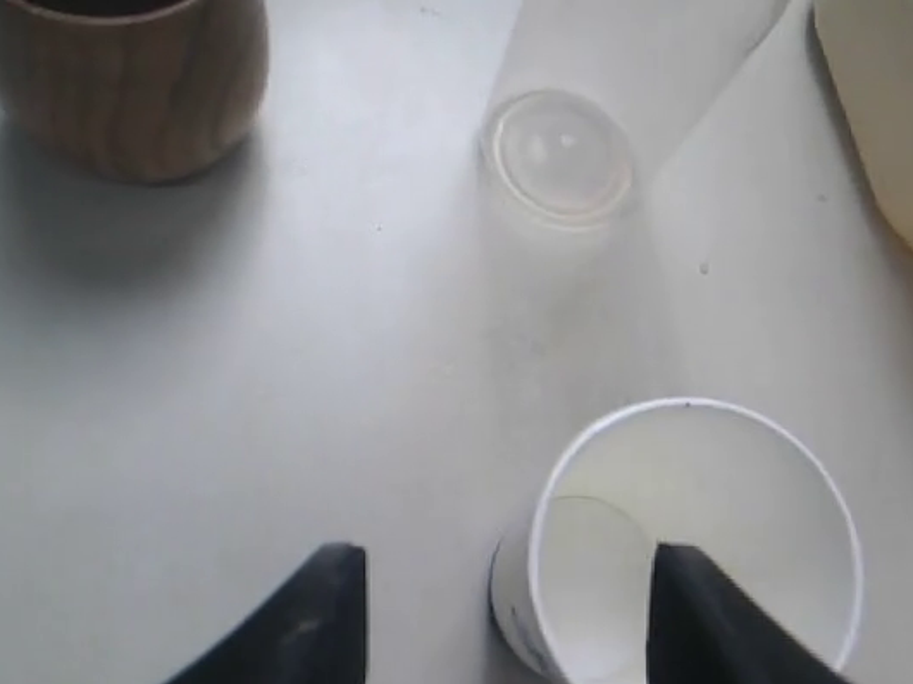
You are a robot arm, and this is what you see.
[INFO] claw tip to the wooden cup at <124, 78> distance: 0.163 metres
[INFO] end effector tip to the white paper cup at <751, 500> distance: 0.105 metres
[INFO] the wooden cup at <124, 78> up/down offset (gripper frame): up: 0.067 metres
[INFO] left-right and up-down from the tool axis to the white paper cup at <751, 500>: right: 0.059 metres, down: 0.029 metres
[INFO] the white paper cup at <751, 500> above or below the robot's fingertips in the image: above
